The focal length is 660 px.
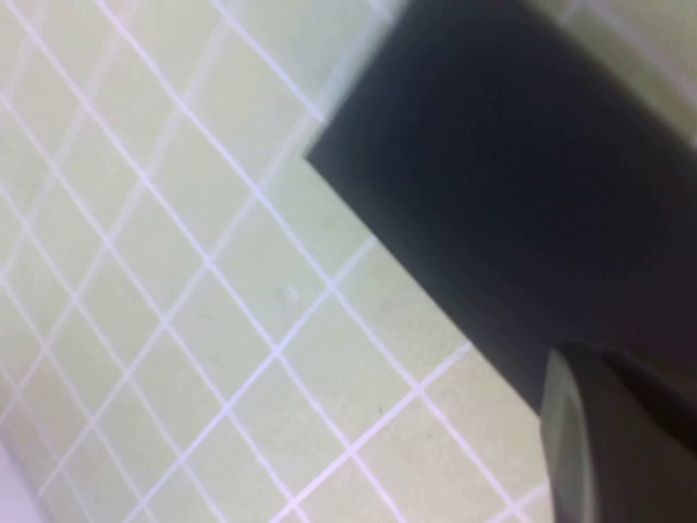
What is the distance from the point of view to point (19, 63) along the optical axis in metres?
0.356

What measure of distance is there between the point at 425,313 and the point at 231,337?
3.87 inches

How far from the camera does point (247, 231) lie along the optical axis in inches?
10.94

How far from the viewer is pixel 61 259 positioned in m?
0.357

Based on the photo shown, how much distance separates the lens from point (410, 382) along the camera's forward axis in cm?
24.2

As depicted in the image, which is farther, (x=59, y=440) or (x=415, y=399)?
(x=59, y=440)

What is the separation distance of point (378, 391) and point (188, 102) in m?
0.148

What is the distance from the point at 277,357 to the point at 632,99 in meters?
0.167

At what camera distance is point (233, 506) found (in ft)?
0.997

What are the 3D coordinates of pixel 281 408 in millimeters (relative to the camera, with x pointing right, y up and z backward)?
(-27, -56, -280)

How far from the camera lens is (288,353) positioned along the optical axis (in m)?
0.275

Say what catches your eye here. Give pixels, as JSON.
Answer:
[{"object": "black lid", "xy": [523, 196]}]

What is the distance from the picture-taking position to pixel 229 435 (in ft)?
0.984

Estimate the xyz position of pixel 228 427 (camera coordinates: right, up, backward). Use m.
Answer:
(-0.053, -0.069, -0.300)

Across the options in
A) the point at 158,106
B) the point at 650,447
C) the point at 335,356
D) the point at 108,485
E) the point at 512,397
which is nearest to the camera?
the point at 650,447

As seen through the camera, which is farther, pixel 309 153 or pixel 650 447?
pixel 309 153

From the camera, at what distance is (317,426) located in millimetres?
270

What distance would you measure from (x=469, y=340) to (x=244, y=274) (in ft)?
0.363
